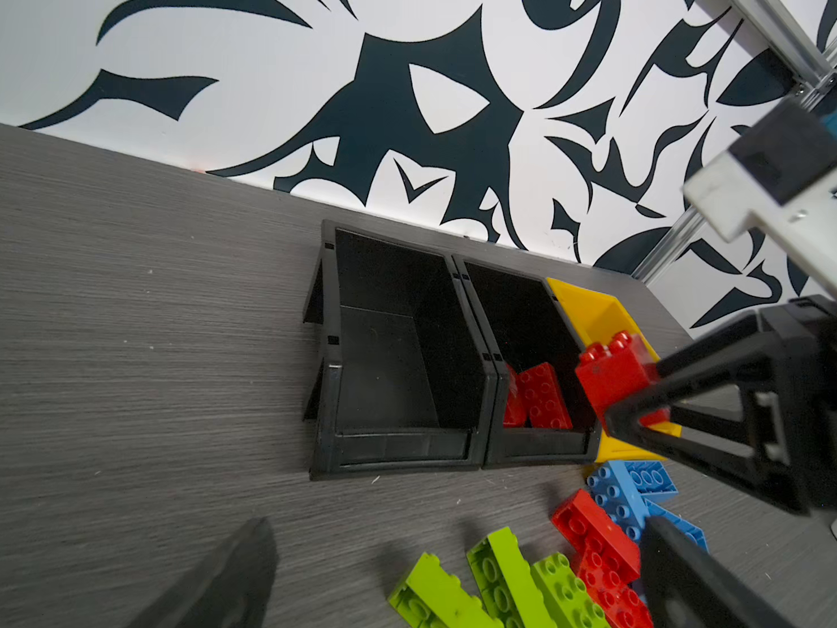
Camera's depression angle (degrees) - 36 deg
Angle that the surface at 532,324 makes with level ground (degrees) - 90 deg
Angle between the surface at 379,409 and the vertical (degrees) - 87 deg
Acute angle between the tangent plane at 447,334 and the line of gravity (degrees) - 0 deg
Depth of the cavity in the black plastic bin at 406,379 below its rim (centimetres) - 8 cm
